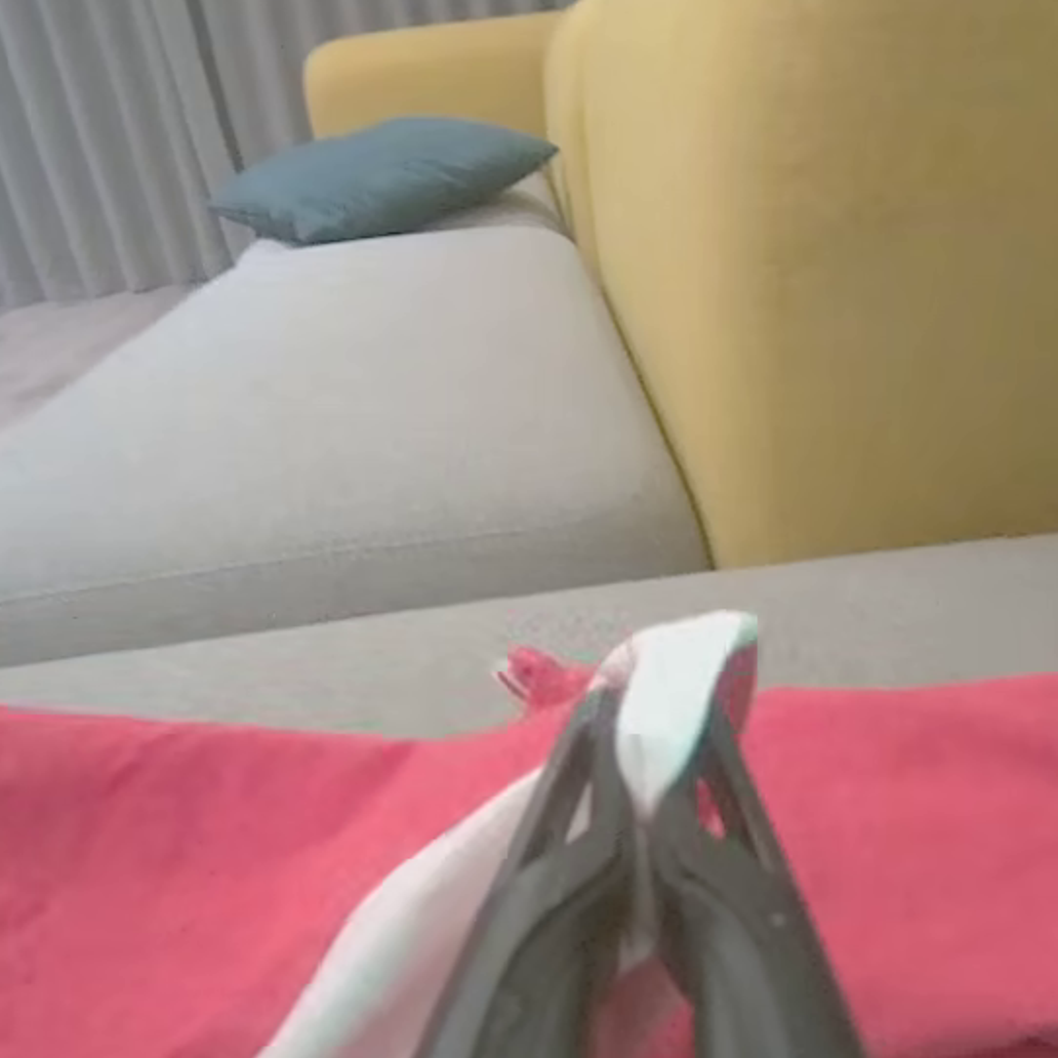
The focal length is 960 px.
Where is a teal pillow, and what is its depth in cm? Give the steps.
Position in the image: (385, 178)
Edges: (235, 221), (536, 136)
Size in the image = sqrt((536 - 235)^2 + (221 - 136)^2) = 313 px
Physical size ≈ 53.2 cm
Depth = focal length * physical size / size in the image = 960 * 53.2 / 313 = 163.2 cm
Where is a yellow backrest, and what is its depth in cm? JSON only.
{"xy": [939, 90], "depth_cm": 43.1}
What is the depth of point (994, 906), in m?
0.198
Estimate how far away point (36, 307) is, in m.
3.387
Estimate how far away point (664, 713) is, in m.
0.096
